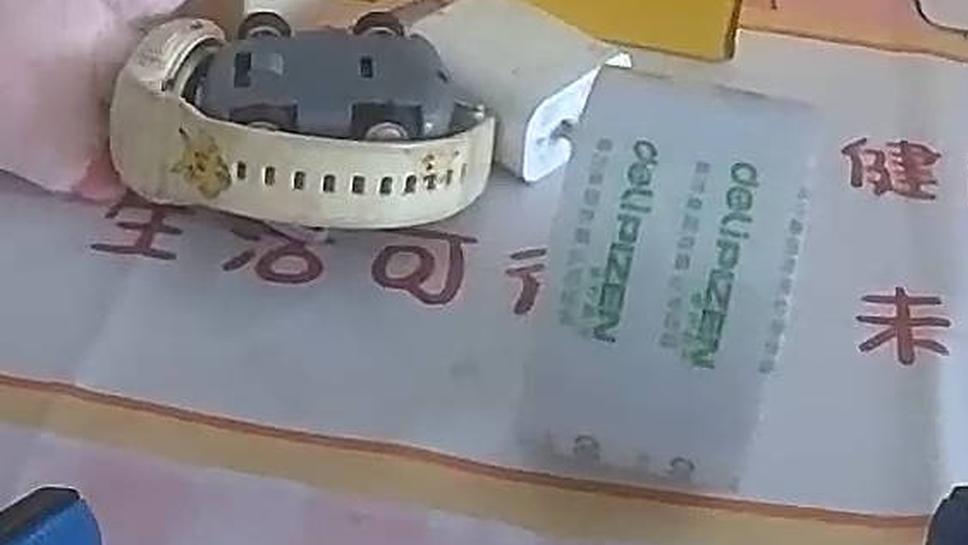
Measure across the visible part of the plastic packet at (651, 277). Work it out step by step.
Real size: about 4.3 cm
Endpoints: (551, 256), (790, 306)
Size in pixels = sqrt((790 - 551)^2 + (306 - 256)^2) = 244 px
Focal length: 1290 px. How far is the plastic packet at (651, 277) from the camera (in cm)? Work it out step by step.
Distance = focal length * real size / size in pixels = 1290 * 4.3 / 244 = 22.7 cm
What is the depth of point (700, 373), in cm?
22.6
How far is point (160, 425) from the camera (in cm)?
27.9
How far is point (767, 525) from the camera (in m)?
0.267
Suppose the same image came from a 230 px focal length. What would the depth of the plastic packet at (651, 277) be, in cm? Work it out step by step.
Distance = focal length * real size / size in pixels = 230 * 4.3 / 244 = 4.1 cm
